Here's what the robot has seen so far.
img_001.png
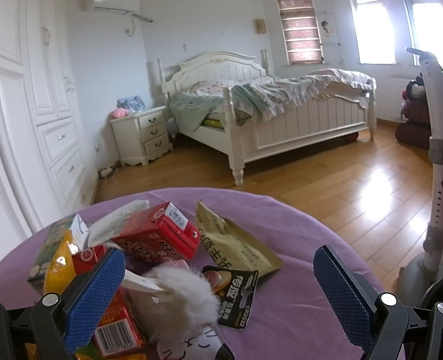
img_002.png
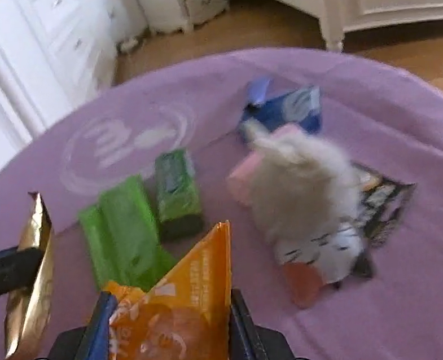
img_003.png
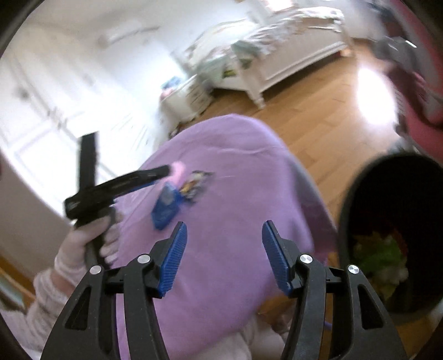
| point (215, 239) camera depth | 18 centimetres |
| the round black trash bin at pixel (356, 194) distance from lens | 21 centimetres |
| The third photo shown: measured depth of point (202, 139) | 37 centimetres |
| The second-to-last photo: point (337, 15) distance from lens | 146 centimetres |
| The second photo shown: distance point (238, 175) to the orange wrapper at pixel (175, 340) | 16 centimetres |
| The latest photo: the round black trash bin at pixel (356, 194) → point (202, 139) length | 33 centimetres |
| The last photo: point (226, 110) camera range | 206 centimetres |
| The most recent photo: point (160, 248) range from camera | 9 centimetres |
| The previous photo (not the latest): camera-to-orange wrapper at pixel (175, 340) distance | 11 centimetres |
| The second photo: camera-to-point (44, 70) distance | 96 centimetres |
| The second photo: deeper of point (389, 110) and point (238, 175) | point (389, 110) |
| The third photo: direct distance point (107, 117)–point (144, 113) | 113 centimetres |
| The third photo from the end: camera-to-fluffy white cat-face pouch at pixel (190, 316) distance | 15 centimetres |
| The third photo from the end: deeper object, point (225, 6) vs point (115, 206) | point (225, 6) |
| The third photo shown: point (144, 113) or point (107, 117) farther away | point (144, 113) |
